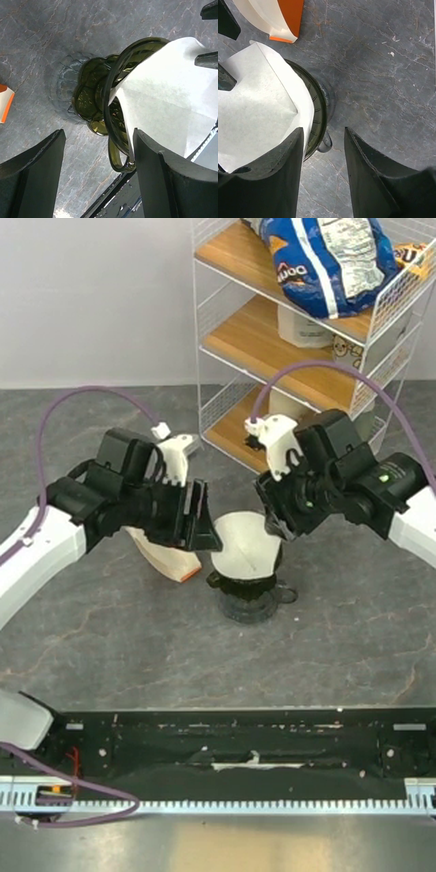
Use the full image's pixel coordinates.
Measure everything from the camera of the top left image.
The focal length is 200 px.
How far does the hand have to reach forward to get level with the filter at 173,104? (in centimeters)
2 centimeters
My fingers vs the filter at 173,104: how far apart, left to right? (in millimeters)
61 millimeters to the right
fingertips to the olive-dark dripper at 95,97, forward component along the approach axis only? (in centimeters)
6 centimeters
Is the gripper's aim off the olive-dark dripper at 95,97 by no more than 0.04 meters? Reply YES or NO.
YES
